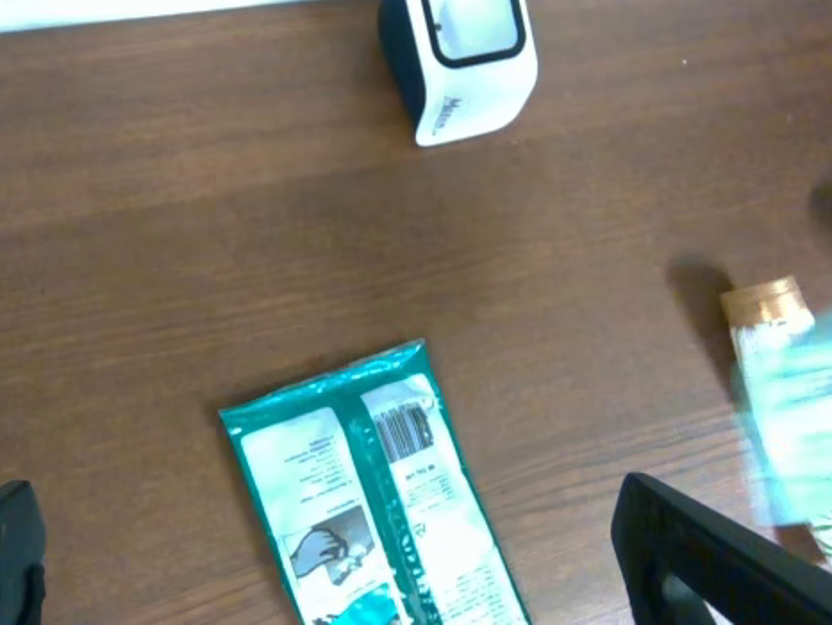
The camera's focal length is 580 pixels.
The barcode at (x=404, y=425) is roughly 3.3 cm across.
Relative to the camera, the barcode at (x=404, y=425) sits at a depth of 36.8 cm.
